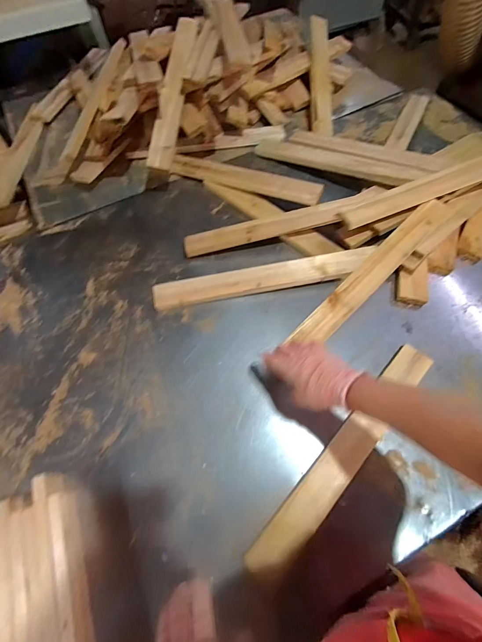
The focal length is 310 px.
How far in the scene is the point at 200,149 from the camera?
0.983 metres

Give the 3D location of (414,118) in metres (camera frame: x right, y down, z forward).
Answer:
(0.576, -0.674, 1.036)

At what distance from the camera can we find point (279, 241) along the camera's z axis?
31.46 inches

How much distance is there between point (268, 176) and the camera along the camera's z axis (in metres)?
0.848

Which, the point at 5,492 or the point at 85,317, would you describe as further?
the point at 85,317

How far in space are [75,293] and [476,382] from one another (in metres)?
0.912

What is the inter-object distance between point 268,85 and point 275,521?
1.250 metres

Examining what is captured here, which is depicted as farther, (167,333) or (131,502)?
(167,333)

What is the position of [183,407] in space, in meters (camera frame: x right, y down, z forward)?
(-0.115, 0.172, 0.619)

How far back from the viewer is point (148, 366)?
2.181 feet

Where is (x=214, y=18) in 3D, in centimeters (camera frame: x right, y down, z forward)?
(-8.7, -100.8, 103.7)

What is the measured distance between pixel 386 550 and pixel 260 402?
0.312m

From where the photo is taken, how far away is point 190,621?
0.382 m

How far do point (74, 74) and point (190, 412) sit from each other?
4.428ft

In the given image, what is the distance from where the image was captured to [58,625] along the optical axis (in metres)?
0.430

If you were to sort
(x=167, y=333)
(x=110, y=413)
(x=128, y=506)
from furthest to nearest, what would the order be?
(x=167, y=333)
(x=110, y=413)
(x=128, y=506)

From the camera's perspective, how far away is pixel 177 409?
0.617 m

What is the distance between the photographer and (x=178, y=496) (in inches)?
21.73

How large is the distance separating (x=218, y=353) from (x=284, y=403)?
171 mm

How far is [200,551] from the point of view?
0.510 metres

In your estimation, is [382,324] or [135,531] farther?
[382,324]

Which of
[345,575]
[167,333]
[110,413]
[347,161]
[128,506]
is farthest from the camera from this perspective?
[347,161]

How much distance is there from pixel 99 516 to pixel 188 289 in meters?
0.467
